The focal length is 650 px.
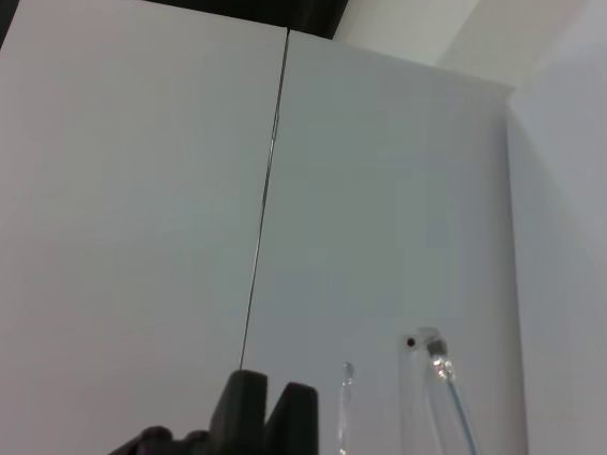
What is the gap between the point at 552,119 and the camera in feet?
2.821

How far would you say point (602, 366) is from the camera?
2.253 ft

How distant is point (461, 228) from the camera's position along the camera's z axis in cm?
92.6

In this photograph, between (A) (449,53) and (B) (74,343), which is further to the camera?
(A) (449,53)

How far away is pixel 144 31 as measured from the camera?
93.4 centimetres

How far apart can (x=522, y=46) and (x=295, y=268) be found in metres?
0.785

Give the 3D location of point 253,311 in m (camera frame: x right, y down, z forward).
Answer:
(-0.064, 0.106, 0.822)

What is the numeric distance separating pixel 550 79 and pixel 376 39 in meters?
1.933

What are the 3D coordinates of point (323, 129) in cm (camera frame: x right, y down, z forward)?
(2.9, -14.1, 93.7)

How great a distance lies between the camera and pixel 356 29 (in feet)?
10.553

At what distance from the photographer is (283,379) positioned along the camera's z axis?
79.6 cm

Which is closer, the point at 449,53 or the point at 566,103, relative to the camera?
the point at 566,103

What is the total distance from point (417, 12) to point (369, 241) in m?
1.523

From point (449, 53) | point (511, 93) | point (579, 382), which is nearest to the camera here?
point (579, 382)

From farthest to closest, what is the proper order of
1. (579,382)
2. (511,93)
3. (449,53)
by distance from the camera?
1. (449,53)
2. (511,93)
3. (579,382)

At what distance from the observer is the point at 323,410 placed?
31.24 inches

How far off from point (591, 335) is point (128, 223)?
565 mm

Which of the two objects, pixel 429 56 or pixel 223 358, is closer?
pixel 223 358

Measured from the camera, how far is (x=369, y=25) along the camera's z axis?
2.932 m

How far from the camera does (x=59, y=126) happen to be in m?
0.863

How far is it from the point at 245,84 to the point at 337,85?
138mm

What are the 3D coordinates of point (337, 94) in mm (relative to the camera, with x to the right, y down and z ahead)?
(51, -197, 963)

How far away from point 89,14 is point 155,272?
389 mm
